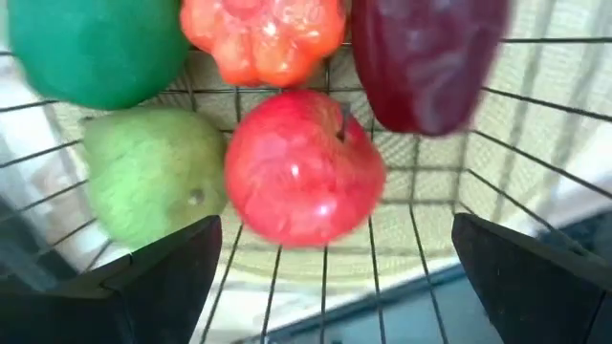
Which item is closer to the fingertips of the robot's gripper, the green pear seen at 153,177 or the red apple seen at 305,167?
The red apple
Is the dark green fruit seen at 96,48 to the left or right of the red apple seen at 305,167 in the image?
Left
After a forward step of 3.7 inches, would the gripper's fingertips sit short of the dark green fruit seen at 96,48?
Nope
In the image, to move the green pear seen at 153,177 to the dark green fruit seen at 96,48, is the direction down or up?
Up
